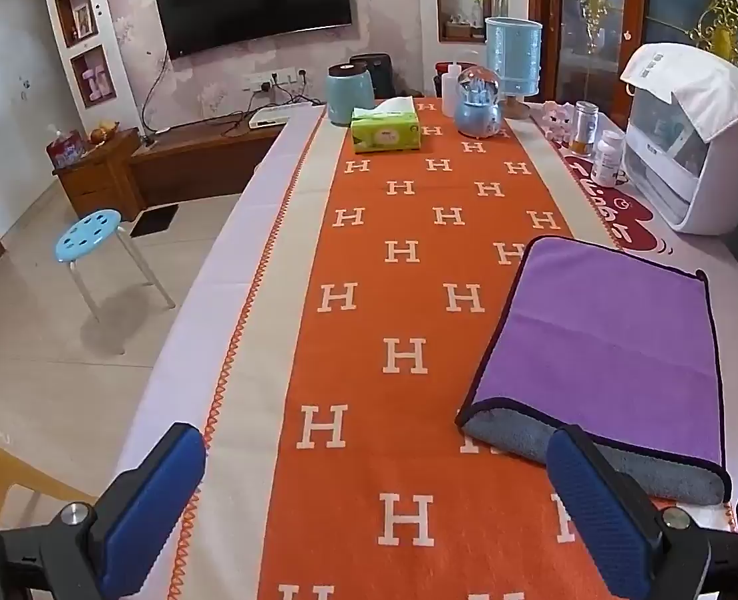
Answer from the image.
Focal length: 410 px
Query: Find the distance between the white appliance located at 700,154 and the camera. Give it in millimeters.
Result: 439 mm.
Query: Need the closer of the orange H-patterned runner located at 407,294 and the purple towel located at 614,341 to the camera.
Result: The purple towel.
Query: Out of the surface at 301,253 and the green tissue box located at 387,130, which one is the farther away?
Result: The green tissue box located at 387,130.
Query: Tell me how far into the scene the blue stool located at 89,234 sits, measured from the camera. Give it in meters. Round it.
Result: 1.26 m.
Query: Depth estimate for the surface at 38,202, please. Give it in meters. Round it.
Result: 2.66 m.
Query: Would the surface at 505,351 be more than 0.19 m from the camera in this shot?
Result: Yep.
